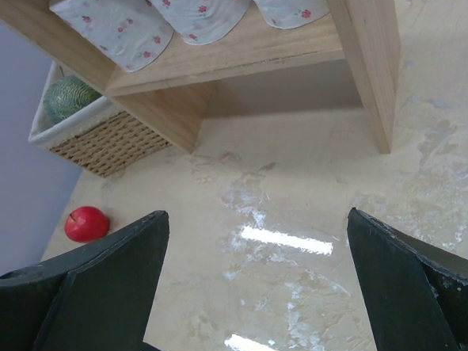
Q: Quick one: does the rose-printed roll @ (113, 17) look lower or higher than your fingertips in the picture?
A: higher
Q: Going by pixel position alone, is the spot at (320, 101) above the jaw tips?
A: yes
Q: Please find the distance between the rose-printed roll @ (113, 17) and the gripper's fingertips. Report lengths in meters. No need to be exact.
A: 0.36 m
